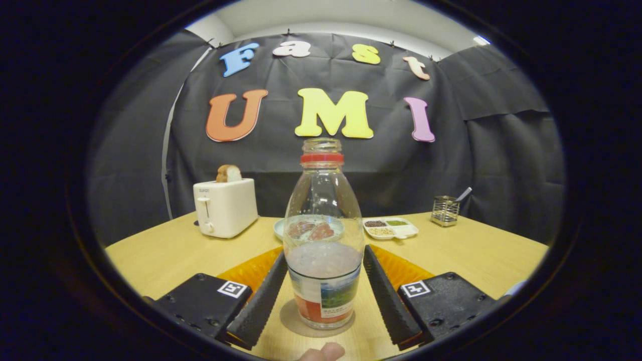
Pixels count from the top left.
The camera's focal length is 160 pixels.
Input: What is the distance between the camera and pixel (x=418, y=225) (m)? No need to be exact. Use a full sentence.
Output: As far as I can tell, pixel (x=418, y=225) is 0.47m from the camera.
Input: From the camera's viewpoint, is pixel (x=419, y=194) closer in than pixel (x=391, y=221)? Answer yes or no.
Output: No
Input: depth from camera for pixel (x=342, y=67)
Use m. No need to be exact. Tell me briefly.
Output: Pixel (x=342, y=67) lies at roughly 0.65m from the camera.
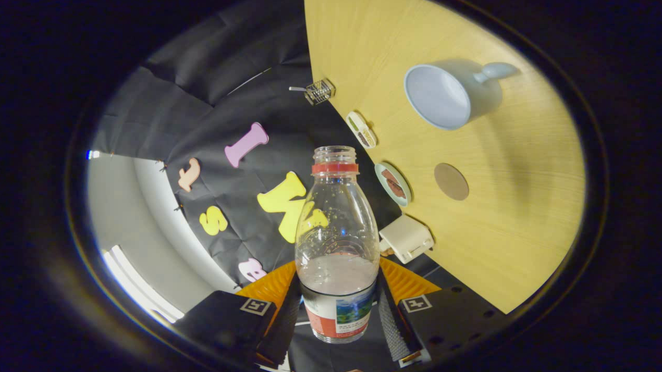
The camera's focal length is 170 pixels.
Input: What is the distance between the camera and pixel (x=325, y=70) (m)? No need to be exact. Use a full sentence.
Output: As far as I can tell, pixel (x=325, y=70) is 0.47m from the camera.
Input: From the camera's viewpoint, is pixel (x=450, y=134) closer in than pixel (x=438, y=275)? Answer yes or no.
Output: Yes
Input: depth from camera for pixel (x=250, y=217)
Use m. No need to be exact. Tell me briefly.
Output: Pixel (x=250, y=217) lies at roughly 0.90m from the camera.
